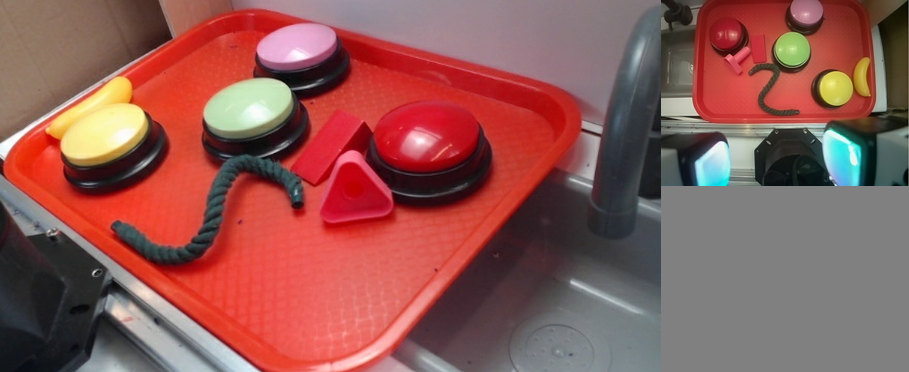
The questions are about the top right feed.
> Longest visible extent of the red block seen at [758, 48] (cm)?
6.0
> Judging by the image, how wide do you think the red block seen at [758, 48] is (cm)?
3.0
> More than 4 centimetres wide: is that true of the pale green button seen at [792, 49]? True or false?
true
> The red block seen at [758, 48] is how far from the camera (cm)?
27.7
